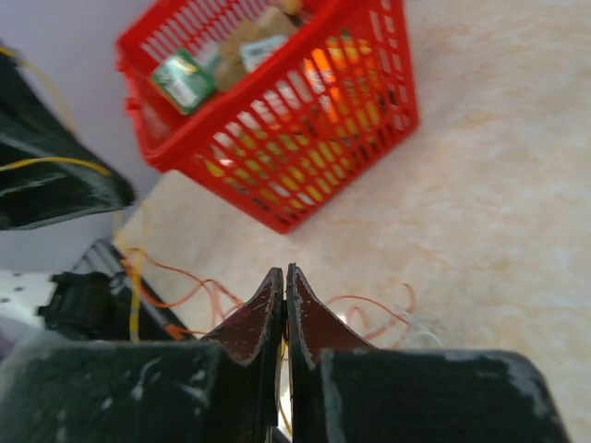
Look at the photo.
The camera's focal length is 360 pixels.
depth of the spot at pixel 86,19
Measure in centimetres. Format: JSON
Answer:
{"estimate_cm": 65.4}
Tell me the distance from the camera to the spot at pixel 180,66. Measure in centimetres. Format: JSON
Answer:
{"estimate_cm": 50.5}
Distance from the spot at pixel 229,133 to the spot at pixel 319,225? Measure in centimetres. Format: JSON
Answer:
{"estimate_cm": 20.7}
How far is the spot at pixel 457,341 to the spot at pixel 180,66? Measure in centimetres. Format: JSON
Answer:
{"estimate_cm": 49.0}
How far does the camera sit from the spot at pixel 279,206? Measure in centimetres. Format: JSON
Answer:
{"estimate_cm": 47.3}
If you stretched a string from the spot at pixel 86,19 straight to the spot at pixel 530,22, how long would it be? Measure in centimetres. Format: JSON
Answer:
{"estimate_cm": 73.6}
